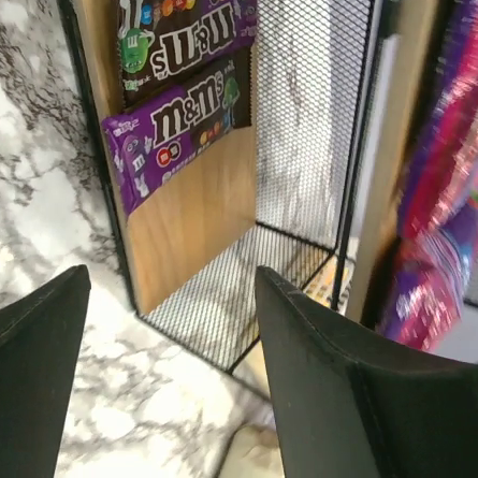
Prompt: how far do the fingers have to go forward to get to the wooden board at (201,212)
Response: 0.142 metres more.

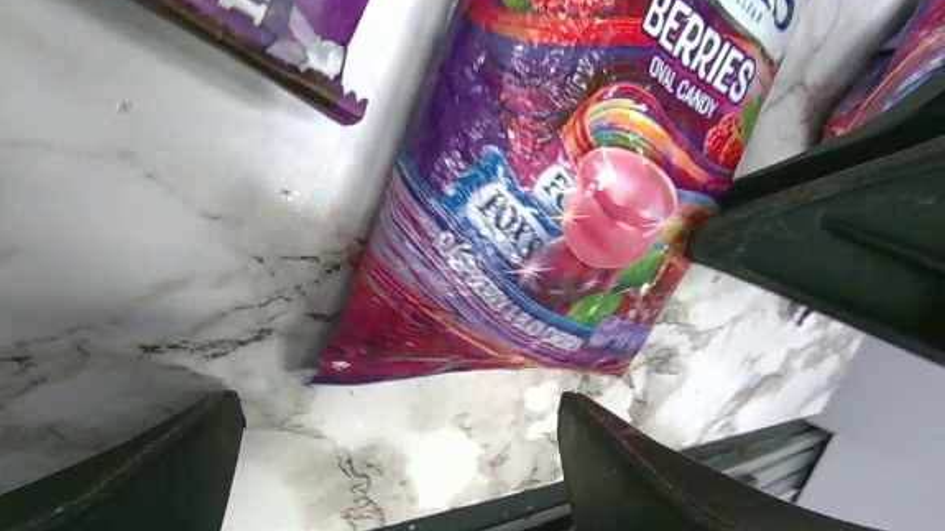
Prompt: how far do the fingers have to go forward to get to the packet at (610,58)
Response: 0.061 metres more.

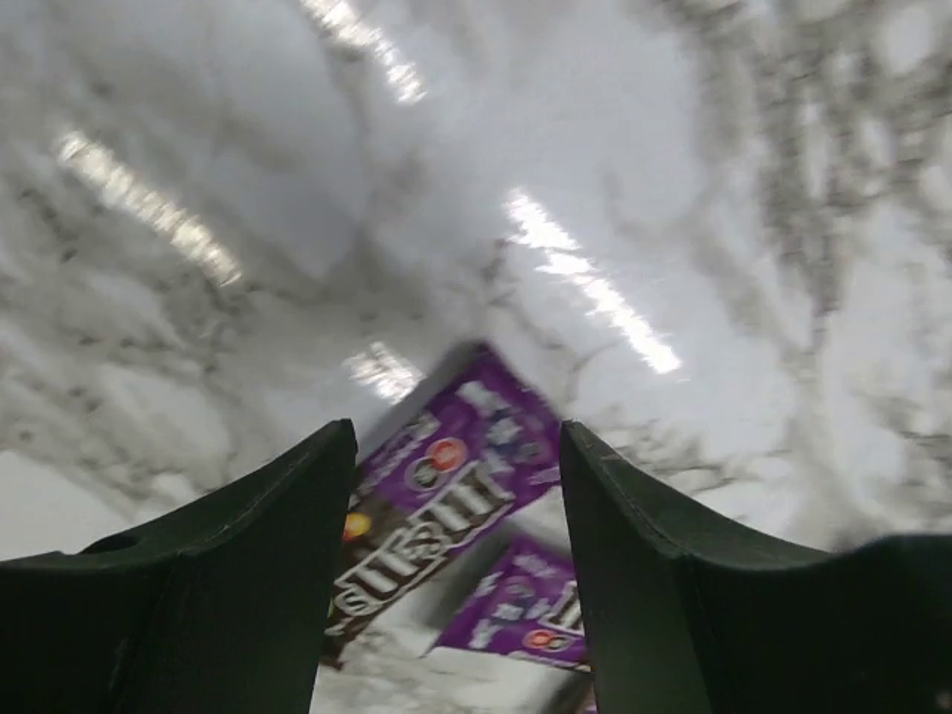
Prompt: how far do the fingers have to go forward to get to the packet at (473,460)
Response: 0.019 metres more.

